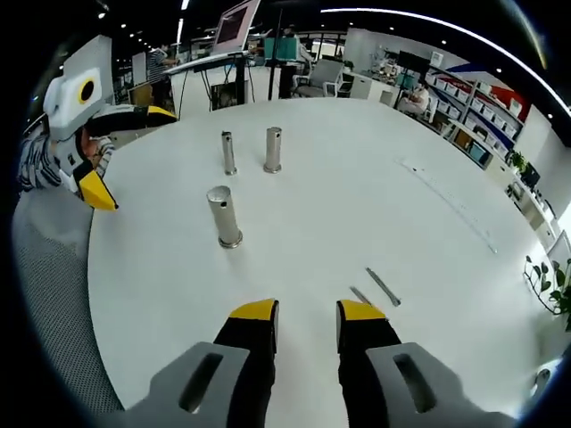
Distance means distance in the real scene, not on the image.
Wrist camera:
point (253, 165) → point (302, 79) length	279.3 centimetres
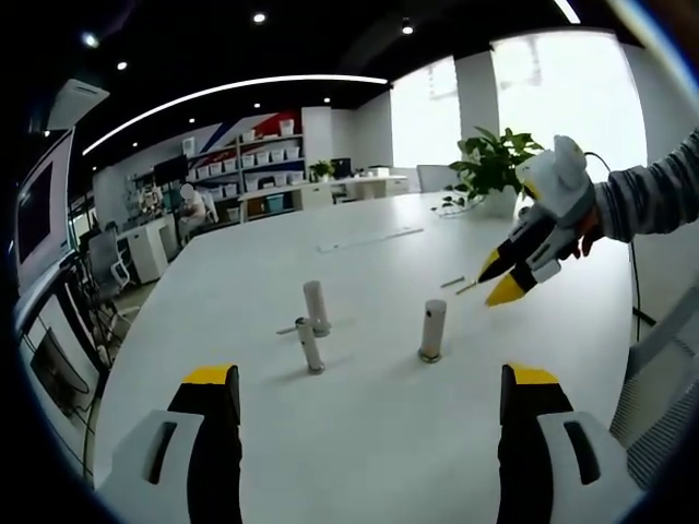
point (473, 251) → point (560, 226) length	30.4 centimetres
